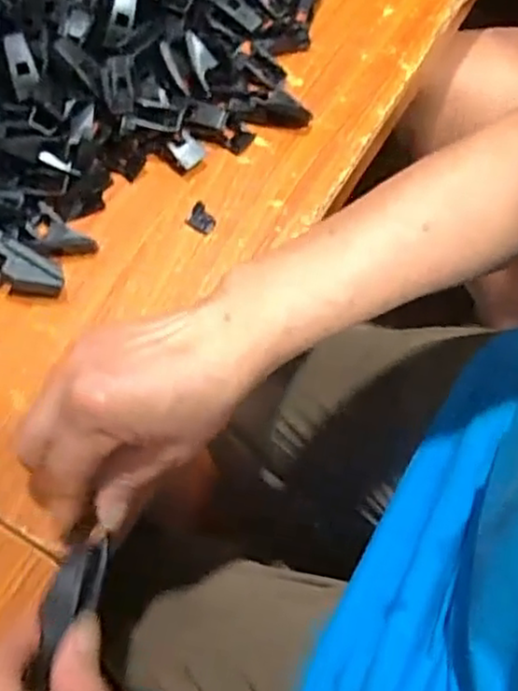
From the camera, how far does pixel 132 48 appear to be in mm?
451

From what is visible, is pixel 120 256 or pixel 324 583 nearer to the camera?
pixel 120 256

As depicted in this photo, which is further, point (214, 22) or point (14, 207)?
point (214, 22)

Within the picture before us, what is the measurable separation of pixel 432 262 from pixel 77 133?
0.817ft

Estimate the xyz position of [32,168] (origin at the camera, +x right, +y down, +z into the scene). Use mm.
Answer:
(-140, -109, 432)

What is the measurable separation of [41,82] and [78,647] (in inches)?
13.14

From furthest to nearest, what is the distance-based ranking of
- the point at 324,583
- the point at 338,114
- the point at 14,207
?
the point at 324,583, the point at 338,114, the point at 14,207

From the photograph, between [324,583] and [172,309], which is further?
[324,583]

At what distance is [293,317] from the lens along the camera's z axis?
1.080 feet

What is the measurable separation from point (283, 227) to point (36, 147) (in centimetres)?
15.9

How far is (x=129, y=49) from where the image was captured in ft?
1.479

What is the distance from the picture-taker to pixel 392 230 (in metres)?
0.328

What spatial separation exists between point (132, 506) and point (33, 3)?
34.0 cm

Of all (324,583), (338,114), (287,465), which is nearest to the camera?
(338,114)

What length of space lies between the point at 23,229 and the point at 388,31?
0.286 metres

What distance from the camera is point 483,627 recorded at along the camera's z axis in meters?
0.377

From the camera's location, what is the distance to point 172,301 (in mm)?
417

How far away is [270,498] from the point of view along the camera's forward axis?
2.164 ft

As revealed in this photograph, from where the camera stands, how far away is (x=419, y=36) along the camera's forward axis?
482mm

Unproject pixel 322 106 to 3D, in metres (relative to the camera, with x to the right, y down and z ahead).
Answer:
(0.043, -0.161, 0.462)

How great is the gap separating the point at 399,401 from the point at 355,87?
303 millimetres

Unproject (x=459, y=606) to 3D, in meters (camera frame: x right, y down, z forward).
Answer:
(0.121, 0.157, 0.418)

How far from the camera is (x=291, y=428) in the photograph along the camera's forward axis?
0.600 metres
